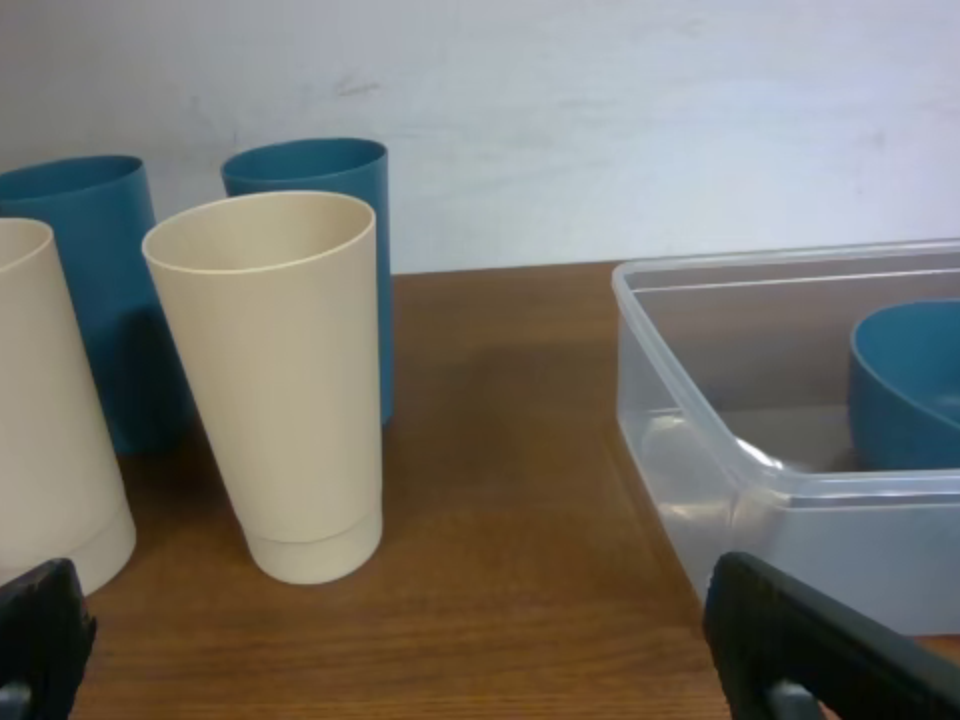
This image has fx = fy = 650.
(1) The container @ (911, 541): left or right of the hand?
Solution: right
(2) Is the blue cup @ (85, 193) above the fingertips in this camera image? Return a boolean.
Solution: true
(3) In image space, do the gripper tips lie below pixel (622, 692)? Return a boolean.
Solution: false
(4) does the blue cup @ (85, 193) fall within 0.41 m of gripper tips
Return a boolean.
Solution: true
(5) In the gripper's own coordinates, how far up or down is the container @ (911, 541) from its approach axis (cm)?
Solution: 8.3 cm down
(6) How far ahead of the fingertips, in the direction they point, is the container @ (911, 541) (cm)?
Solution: around 10.4 cm
